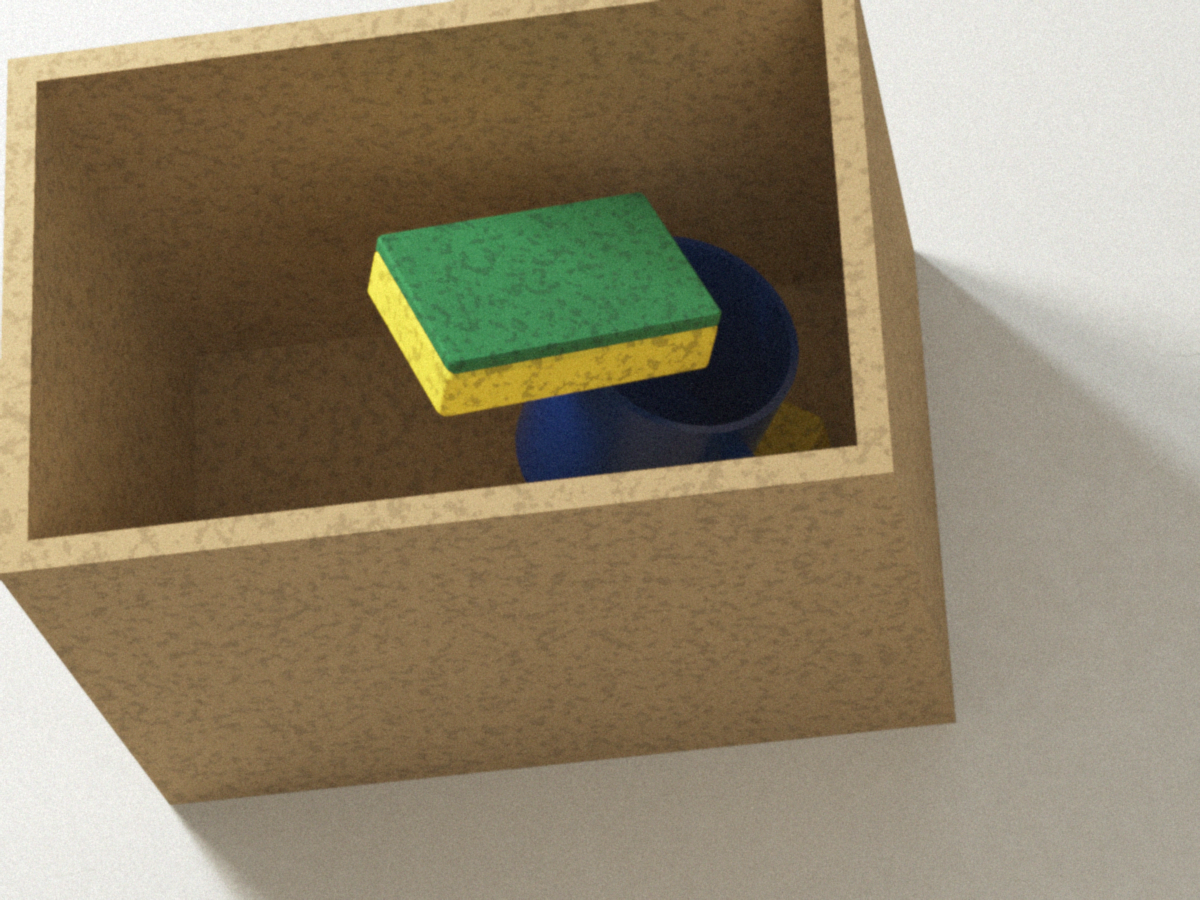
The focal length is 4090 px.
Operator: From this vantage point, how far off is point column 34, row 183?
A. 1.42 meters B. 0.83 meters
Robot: A
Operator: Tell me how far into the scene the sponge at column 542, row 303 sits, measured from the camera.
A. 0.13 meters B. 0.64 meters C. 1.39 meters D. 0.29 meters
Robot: C
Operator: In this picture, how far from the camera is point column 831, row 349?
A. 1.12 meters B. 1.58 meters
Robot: B
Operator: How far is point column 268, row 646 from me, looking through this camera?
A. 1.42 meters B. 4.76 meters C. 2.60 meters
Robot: A
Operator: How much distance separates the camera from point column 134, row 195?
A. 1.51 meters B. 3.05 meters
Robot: A
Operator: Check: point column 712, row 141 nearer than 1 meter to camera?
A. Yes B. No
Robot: B
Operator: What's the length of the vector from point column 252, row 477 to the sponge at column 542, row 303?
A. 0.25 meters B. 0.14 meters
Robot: A
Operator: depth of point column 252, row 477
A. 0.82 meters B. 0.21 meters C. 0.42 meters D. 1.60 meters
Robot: D
